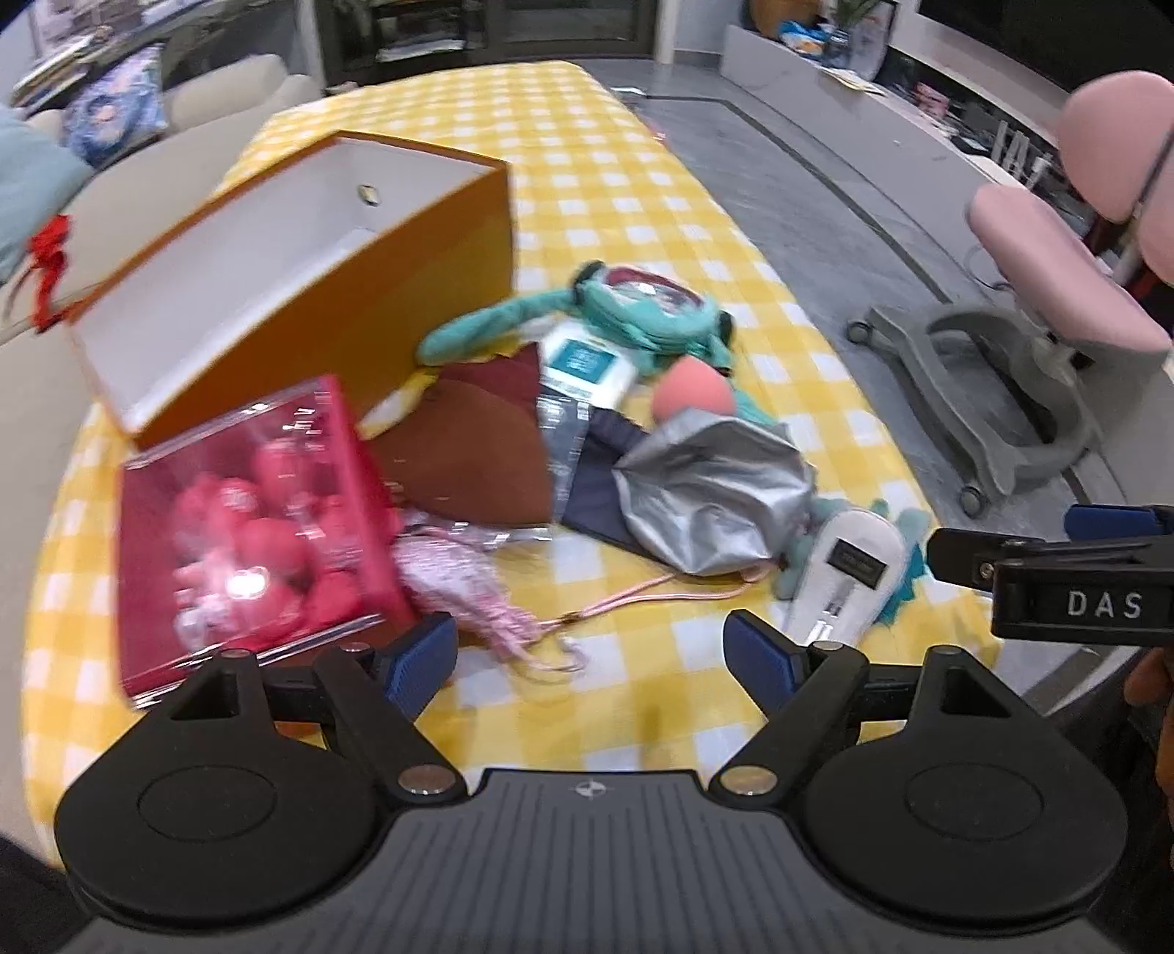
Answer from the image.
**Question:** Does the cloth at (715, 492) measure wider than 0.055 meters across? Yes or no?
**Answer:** yes

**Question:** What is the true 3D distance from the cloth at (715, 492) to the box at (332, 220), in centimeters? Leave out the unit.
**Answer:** 43.4

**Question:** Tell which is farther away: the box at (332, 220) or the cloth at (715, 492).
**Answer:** box

